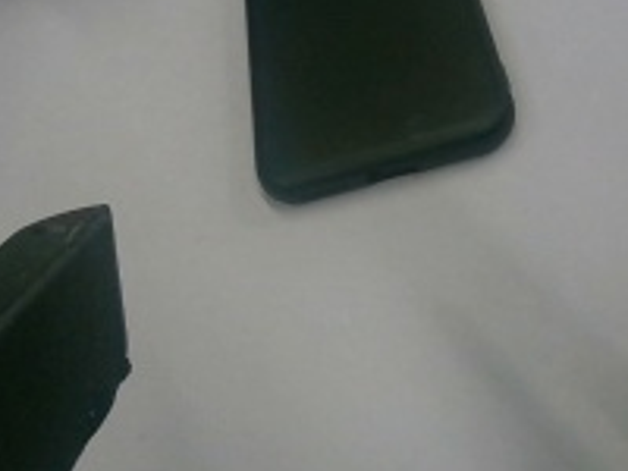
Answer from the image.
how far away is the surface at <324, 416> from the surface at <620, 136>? 4.3 inches.
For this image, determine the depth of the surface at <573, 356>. 6.3 inches.
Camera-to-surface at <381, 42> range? 8.4 inches.
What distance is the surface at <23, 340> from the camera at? 2.9 inches.
